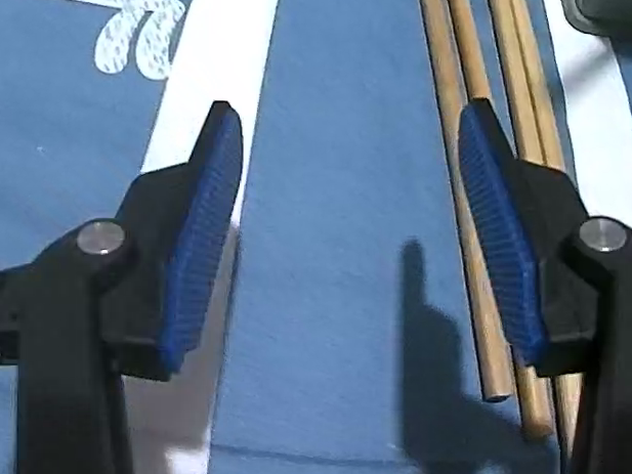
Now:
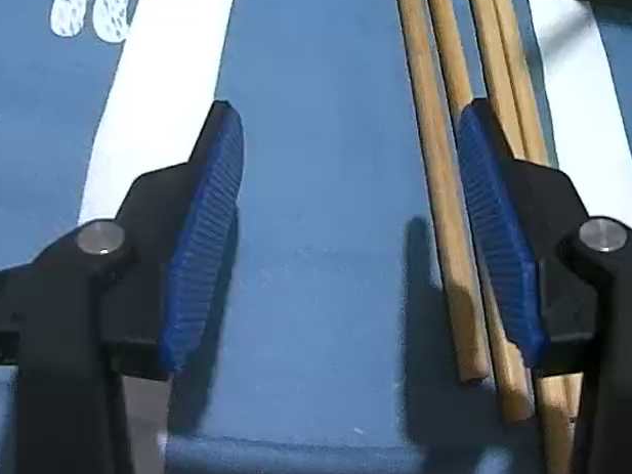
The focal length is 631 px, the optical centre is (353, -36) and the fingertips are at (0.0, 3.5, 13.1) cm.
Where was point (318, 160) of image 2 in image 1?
[349, 189]
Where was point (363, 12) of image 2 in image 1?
[394, 50]
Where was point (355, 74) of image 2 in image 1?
[386, 108]
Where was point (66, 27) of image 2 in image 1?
[109, 63]
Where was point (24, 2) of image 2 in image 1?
[67, 39]
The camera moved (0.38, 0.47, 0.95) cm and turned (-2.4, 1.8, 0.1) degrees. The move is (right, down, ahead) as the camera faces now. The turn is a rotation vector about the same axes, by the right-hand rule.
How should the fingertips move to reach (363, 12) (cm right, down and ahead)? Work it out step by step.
Same point in image 1: (394, 50)
Lens distortion: small
Corrected for the turn = (394, 50) rotated by (2.4, -1.8, -0.1) degrees = (374, 23)
Disparity in x = 374 - 363 = 11 px
Pixels from centre = 374 - 353 = 21 px
Depth = (focal length * move right - pixels from centre * move ahead) / disparity = (631 * 0.38 - 21 * 0.95) / 11 = (239.78 - 19.95) / 11 = 219.83 / 11 = 20.0 cm
Right of the camera = (x - centre x) * depth / focal length = (363 - 353) * 20.0 / 631 = 0.3 cm
Down from the camera = (y - centre y) * depth / focal length = (12 - (-36)) * 20.0 / 631 = 1.5 cm
Offset = (right, down, depth) - fingertips = (0.3, 1.5, 20.0) - (0.0, 3.5, 13.1) = (0.3, -2.0, 6.9) cm
If I closed now, would that point be between the fingertips? no
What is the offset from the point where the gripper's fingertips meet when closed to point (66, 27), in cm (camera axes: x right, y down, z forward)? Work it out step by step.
Same point in image 1: (109, 63)
Lens distortion: too large to triangulate
Depth by eye: about 17.2 cm
Right of the camera: about -8.5 cm
Down from the camera: about 1.9 cm
Offset = (right, down, depth) - fingertips = (-8.5, 1.9, 17.2) - (0.0, 3.5, 13.1) = (-8.5, -1.6, 4.1) cm
If I closed now, would that point be between the fingertips? no
